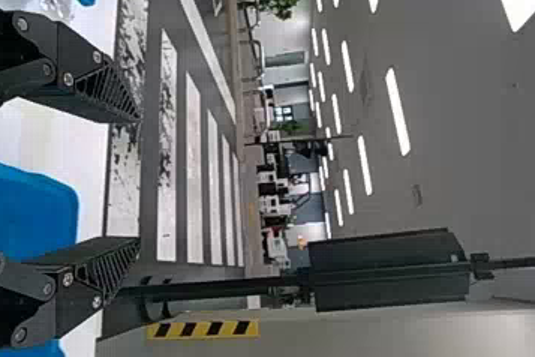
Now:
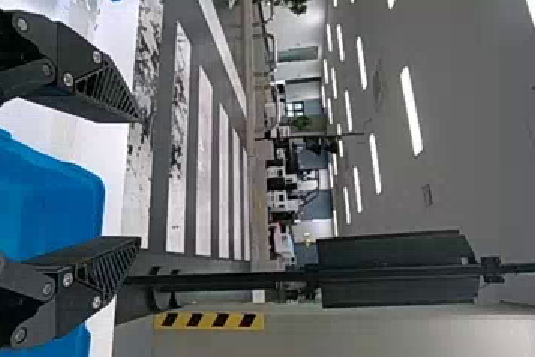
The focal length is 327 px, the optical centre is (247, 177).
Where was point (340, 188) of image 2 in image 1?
[332, 190]
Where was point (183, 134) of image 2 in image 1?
[171, 141]
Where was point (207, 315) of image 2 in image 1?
[201, 324]
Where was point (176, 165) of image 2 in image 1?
[164, 173]
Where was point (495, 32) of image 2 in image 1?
[475, 32]
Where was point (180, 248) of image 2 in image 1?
[172, 256]
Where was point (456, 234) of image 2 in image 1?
[445, 232]
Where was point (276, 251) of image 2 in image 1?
[270, 256]
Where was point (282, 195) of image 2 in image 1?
[274, 200]
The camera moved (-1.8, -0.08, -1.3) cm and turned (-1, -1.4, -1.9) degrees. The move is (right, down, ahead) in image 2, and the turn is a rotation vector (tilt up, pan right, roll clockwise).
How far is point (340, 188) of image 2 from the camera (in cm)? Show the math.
Same point in image 1: (332, 190)
Lens distortion: small
Corrected for the turn = (332, 190) rotated by (1, 1.4, 1.9) degrees = (340, 187)
Disparity in y = 187 - 188 = -1 px, too small to triangulate
Estimated depth ≈ 679.6 cm
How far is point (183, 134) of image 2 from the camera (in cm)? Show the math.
Same point in image 1: (171, 141)
Lens distortion: small
Corrected for the turn = (171, 141) rotated by (1, 1.4, 1.9) degrees = (181, 133)
Disparity in x = 181 - 183 = -2 px, too small to triangulate
Estimated depth ≈ 318.7 cm
